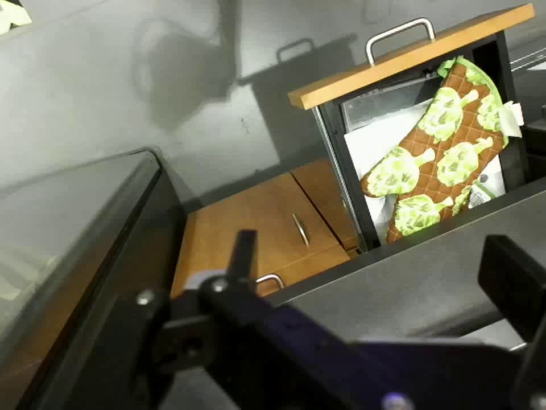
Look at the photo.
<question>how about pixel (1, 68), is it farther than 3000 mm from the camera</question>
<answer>No</answer>
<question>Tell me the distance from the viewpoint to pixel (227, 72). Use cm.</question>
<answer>Pixel (227, 72) has a depth from the camera of 140.2 cm.</answer>
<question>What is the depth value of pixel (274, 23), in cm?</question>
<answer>From the viewpoint of this photo, pixel (274, 23) is 136.0 cm away.</answer>
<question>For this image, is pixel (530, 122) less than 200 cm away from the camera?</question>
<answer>Yes</answer>
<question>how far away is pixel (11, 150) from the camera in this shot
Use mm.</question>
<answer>The camera sees pixel (11, 150) at a depth of 1400 mm.</answer>
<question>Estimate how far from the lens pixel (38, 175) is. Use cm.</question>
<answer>The distance from the camera to pixel (38, 175) is 143.2 cm.</answer>
